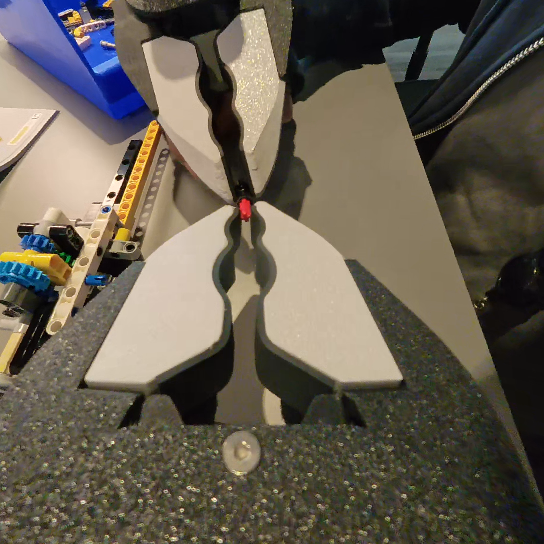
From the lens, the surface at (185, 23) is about 15.2 cm away.
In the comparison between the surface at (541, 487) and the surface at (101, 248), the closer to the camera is the surface at (101, 248).
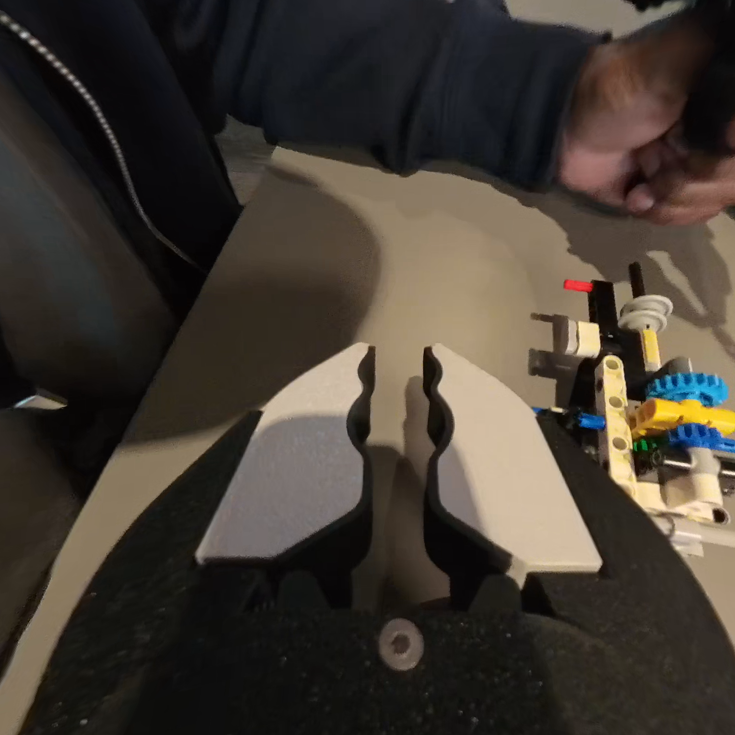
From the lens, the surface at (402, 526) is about 15.4 cm away.
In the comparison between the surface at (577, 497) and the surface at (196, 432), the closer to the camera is the surface at (577, 497).
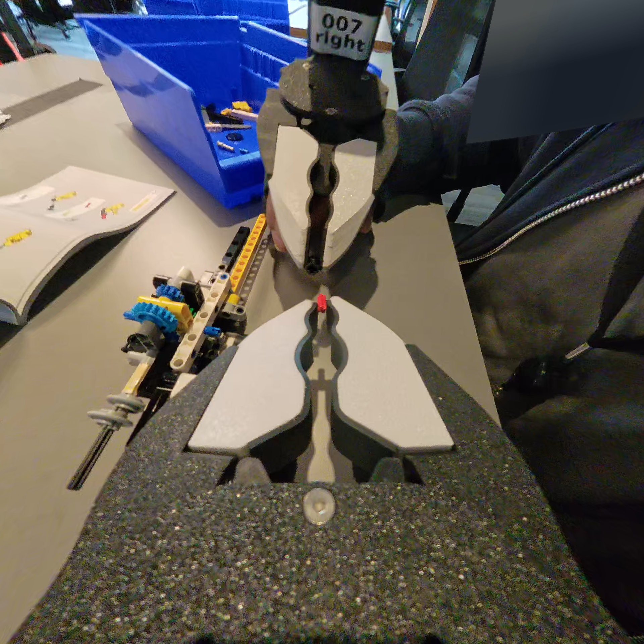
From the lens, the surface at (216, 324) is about 18.4 cm away.
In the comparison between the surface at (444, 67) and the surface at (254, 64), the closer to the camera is the surface at (254, 64).
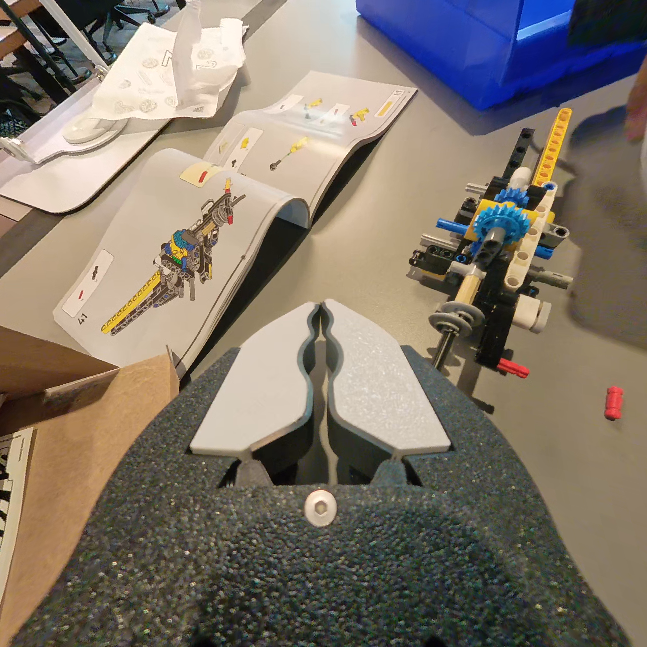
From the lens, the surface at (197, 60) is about 31.1 cm away.
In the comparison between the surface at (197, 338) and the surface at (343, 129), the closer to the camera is the surface at (197, 338).
